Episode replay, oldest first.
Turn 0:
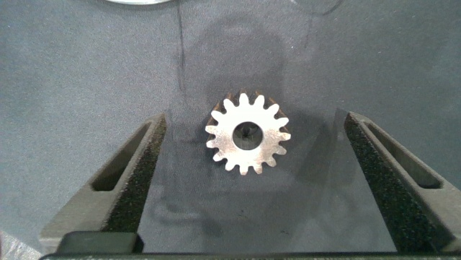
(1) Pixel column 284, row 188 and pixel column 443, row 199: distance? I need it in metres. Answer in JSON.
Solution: {"result_m": 0.085}
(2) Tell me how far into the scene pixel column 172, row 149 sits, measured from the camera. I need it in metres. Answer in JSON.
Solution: {"result_m": 0.143}
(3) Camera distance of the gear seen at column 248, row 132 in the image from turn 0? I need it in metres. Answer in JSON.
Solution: {"result_m": 0.128}
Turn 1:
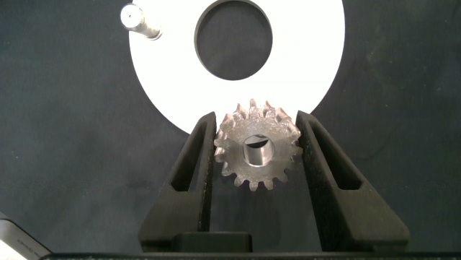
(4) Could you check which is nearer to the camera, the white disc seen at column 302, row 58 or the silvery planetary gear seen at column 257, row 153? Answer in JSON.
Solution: {"result": "silvery planetary gear"}
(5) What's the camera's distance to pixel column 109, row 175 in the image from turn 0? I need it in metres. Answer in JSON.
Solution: {"result_m": 0.084}
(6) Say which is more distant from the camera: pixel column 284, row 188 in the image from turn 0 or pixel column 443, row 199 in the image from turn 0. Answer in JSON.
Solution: {"result": "pixel column 284, row 188 in the image from turn 0"}
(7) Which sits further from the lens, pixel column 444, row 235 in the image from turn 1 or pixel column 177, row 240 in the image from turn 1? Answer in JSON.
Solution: {"result": "pixel column 444, row 235 in the image from turn 1"}
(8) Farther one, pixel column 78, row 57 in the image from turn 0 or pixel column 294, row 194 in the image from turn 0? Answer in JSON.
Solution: {"result": "pixel column 294, row 194 in the image from turn 0"}
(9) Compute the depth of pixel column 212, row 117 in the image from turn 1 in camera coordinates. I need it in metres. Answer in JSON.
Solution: {"result_m": 0.117}
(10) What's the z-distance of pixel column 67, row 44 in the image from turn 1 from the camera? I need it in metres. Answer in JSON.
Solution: {"result_m": 0.164}
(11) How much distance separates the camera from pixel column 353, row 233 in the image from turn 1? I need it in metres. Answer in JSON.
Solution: {"result_m": 0.063}
